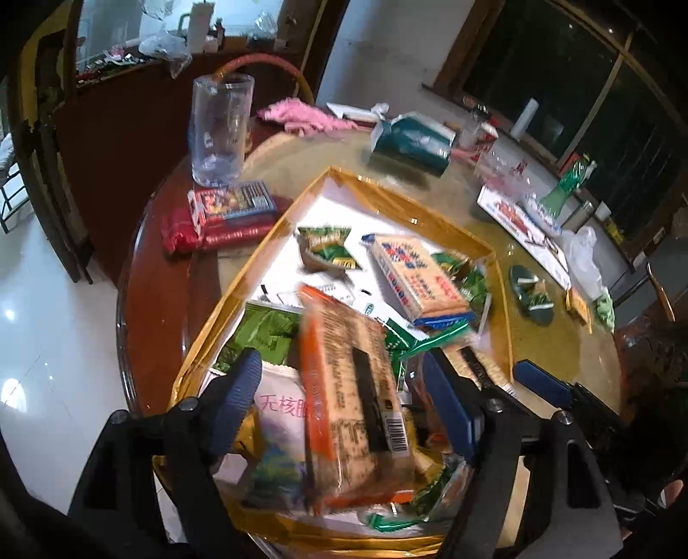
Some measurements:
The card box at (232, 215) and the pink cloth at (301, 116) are 36.1 centimetres apart.
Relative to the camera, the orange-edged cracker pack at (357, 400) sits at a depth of 12.2 centimetres.
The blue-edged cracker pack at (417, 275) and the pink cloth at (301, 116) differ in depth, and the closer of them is the blue-edged cracker pack.
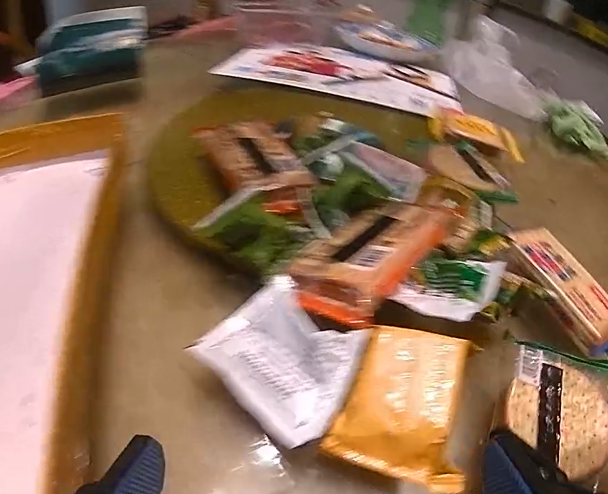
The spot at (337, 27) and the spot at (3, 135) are 57.6 centimetres apart.
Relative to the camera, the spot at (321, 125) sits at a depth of 34.5 centimetres.
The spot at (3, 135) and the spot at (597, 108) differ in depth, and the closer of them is the spot at (3, 135).
